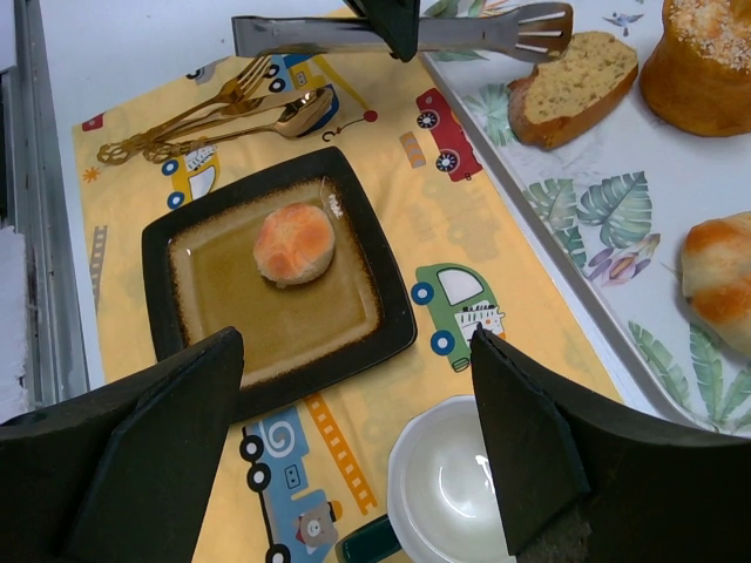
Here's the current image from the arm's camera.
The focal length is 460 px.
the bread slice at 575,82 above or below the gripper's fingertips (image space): above
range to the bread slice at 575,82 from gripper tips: 33.8 centimeters
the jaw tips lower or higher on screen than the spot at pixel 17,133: lower
